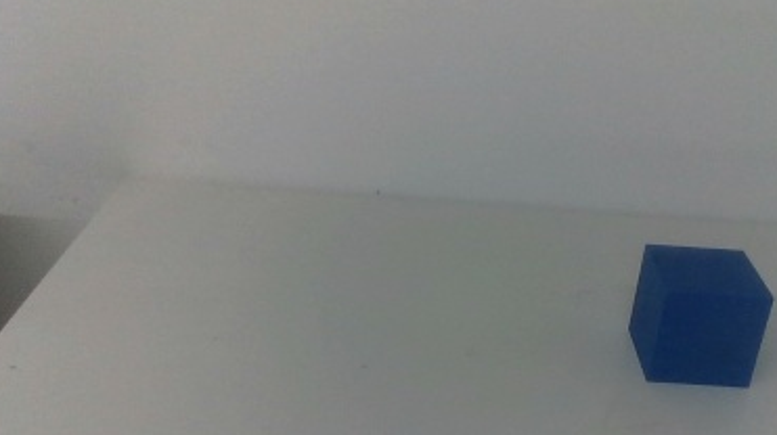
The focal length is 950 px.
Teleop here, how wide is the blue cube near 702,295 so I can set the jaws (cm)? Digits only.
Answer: 6.4
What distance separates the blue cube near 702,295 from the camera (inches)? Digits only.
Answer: 17.2
